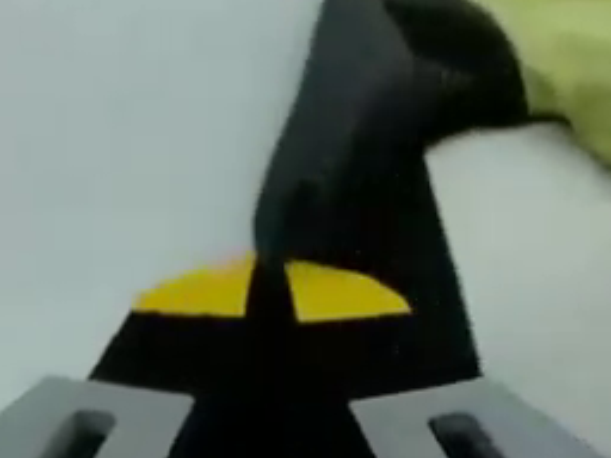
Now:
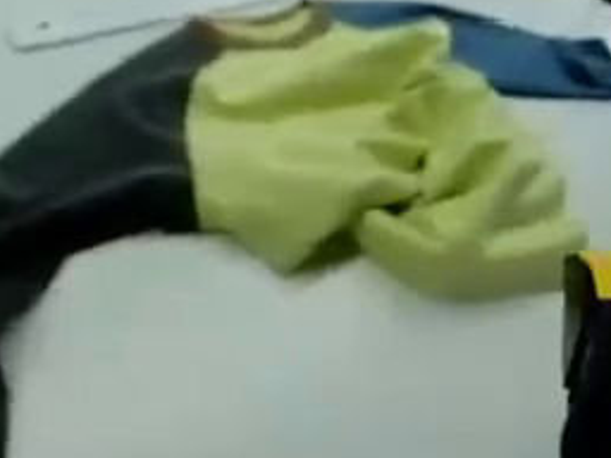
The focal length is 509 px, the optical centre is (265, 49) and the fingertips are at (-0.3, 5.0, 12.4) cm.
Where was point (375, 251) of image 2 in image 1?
out of view
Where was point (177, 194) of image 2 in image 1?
[504, 79]
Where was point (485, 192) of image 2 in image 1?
out of view
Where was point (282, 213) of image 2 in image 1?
out of view
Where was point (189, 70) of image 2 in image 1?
out of view
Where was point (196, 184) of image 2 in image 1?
[522, 66]
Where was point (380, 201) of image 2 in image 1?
out of view
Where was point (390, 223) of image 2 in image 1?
out of view
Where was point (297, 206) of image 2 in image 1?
out of view
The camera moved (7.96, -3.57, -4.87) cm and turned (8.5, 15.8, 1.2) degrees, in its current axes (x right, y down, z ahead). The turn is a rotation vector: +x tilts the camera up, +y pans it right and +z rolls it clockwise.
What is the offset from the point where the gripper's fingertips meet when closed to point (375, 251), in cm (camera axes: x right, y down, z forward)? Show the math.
Same point in image 1: out of view, so can't triangulate
Depth ≈ 24.1 cm
Right of the camera ≈ 5.6 cm
Down from the camera ≈ 10.3 cm
From the fingertips = (right, down, depth) - fingertips = (5.6, 10.3, 24.1) - (-0.3, 5.0, 12.4) = (5.9, 5.3, 11.7) cm
Between the fingers? no
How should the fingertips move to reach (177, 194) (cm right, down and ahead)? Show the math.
Same point in image 1: (504, 79)
Lens distortion: too large to triangulate
Depth ≈ 24.7 cm
Right of the camera ≈ -4.4 cm
Down from the camera ≈ 7.3 cm
From the fingertips = (right, down, depth) - fingertips = (-4.4, 7.3, 24.7) - (-0.3, 5.0, 12.4) = (-4.1, 2.3, 12.3) cm
Between the fingers? no
